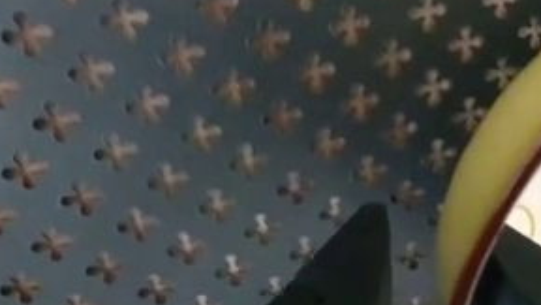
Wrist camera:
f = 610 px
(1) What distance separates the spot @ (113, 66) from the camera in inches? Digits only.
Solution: 4.6
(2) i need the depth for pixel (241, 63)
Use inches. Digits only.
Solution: 4.7
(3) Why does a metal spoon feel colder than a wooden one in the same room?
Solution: Metal conducts heat away from your hand faster than wood does.
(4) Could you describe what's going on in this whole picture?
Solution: A grey-blue surface covered with a repeating pattern of small brownish flower-like shapes fills most of the view. A dark pointed shape, probably a gripper finger, rises from the bottom, and a curved yellow edge with a dark red inner line and a bright area beyond it comes in from the right.
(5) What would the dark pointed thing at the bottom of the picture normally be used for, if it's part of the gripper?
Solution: Gripping and picking things up
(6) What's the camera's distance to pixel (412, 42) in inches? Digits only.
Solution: 4.8
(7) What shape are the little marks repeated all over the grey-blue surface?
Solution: Small flower-like crosses with rounded lobes
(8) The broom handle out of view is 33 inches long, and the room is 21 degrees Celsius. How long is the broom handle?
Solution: 33 inches
